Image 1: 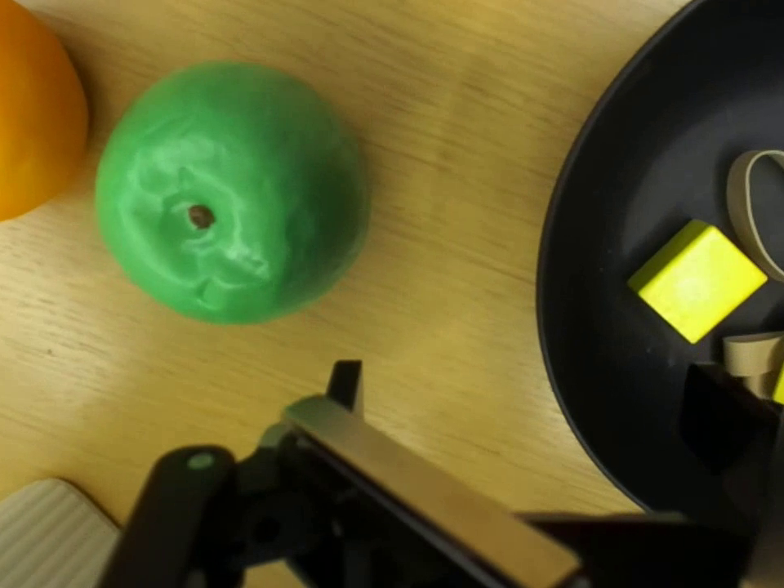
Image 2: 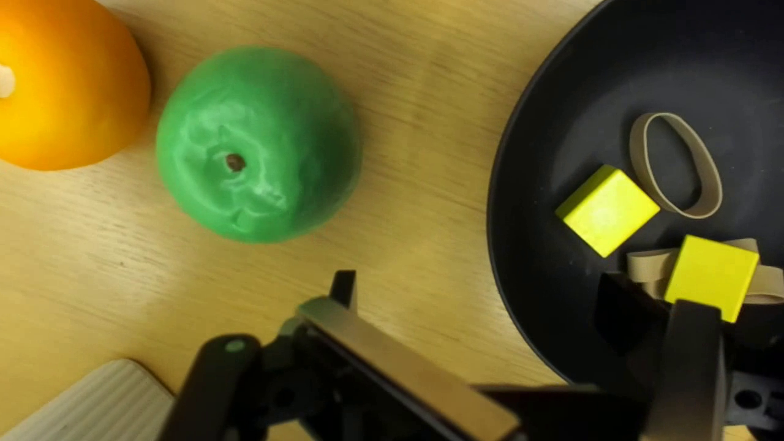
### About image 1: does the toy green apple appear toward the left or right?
left

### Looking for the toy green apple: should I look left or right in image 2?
left

